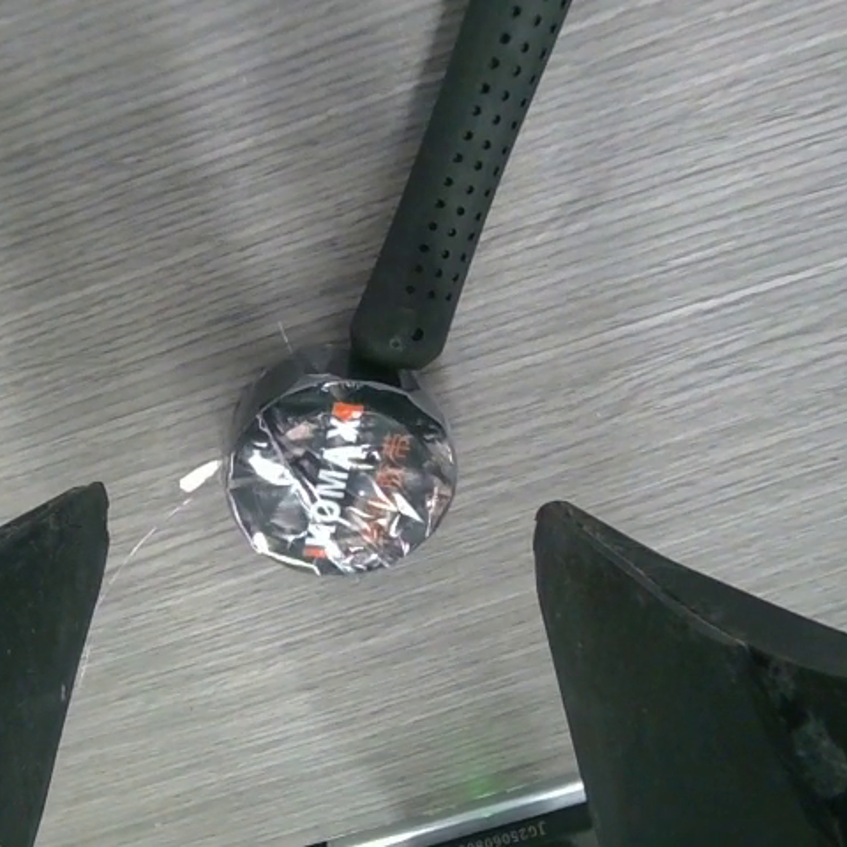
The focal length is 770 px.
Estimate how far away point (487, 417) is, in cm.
19.2
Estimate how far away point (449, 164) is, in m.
0.148
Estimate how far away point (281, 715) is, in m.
0.232
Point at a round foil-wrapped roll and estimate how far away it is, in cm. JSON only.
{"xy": [339, 470], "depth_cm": 17.2}
